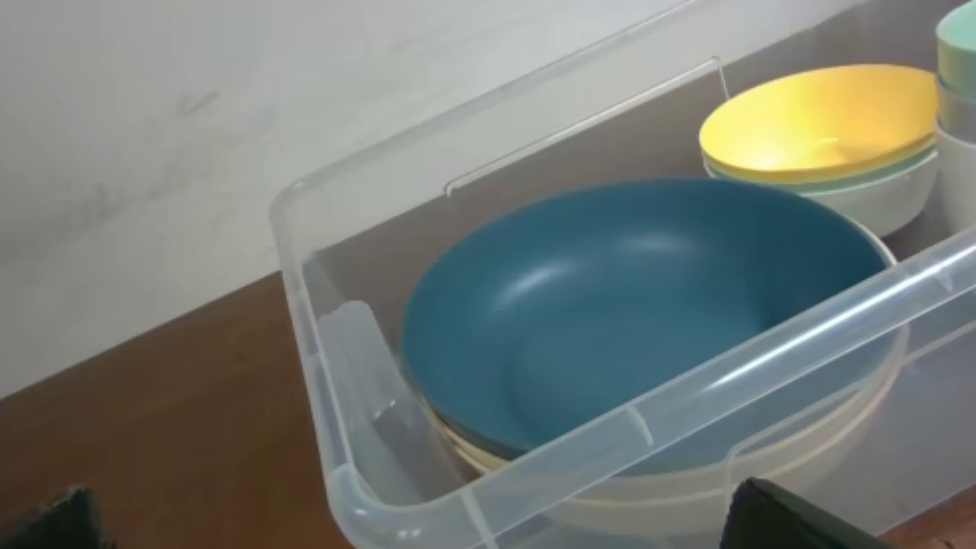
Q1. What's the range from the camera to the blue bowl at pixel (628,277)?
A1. Close to 35.9 centimetres.

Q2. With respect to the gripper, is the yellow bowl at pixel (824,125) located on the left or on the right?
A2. Right, I think.

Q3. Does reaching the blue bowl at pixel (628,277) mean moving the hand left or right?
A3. I'd say right.

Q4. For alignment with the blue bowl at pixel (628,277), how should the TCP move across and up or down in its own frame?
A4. Go 11.4 centimetres to the right and 8.1 centimetres down.

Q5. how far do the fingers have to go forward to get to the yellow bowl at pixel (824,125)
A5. Around 33.3 centimetres to go.

